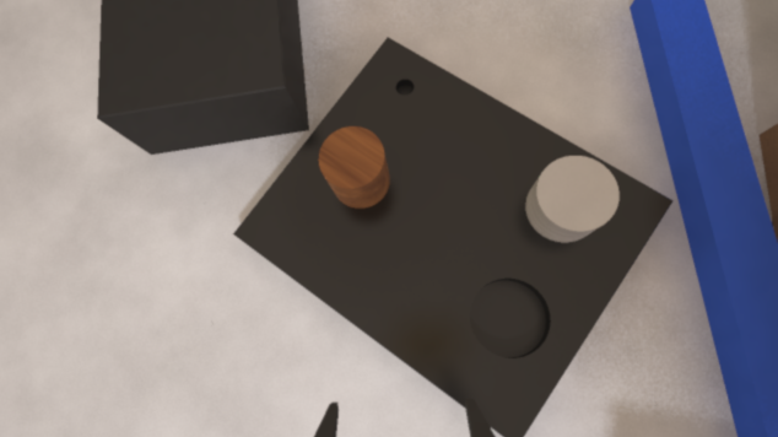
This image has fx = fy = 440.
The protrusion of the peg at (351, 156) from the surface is 3.0 cm.
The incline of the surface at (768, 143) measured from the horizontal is 90 deg.
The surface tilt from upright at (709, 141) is 90 deg.
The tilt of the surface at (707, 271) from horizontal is 90 deg.
